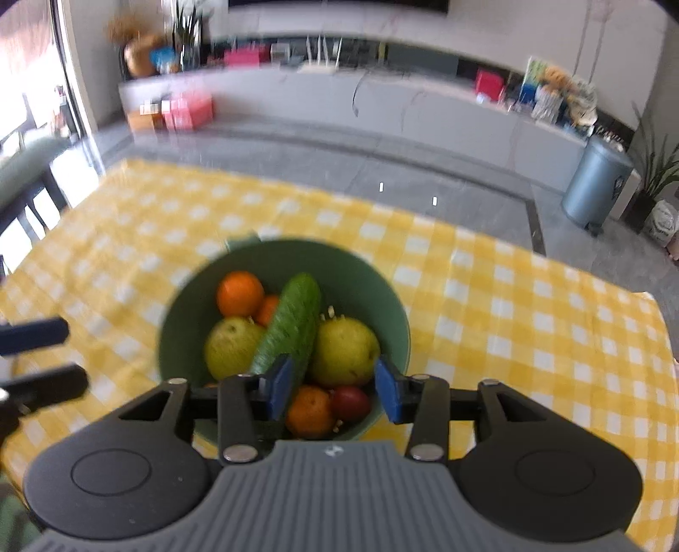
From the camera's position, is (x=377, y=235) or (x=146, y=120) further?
(x=146, y=120)

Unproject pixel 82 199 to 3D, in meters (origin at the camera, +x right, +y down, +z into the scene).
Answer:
(-0.519, -0.178, 0.485)

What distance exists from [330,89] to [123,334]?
1.483m

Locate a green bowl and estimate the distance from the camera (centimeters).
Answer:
(178, 313), 24.6 centimeters

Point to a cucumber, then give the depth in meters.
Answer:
(293, 328), 0.230 meters

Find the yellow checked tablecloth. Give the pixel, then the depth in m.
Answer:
(530, 323), 0.329 m

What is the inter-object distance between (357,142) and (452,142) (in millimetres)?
461

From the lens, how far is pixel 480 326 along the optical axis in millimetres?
327

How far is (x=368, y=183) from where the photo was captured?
121.0 centimetres

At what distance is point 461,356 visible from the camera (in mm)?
305

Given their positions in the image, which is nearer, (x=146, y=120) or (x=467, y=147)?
(x=467, y=147)

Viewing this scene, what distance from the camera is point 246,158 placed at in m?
1.340

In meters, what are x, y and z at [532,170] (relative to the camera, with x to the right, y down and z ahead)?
(0.971, -0.566, 1.267)

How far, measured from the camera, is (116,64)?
1612 millimetres

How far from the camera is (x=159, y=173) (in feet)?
1.697

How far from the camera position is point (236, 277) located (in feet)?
0.901

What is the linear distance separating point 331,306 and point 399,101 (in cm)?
136.1

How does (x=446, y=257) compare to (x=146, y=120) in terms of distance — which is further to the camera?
(x=146, y=120)

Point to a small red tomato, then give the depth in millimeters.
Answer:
(351, 403), 229 millimeters

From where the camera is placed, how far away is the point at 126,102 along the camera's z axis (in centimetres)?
176.2

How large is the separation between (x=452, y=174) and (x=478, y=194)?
0.161m
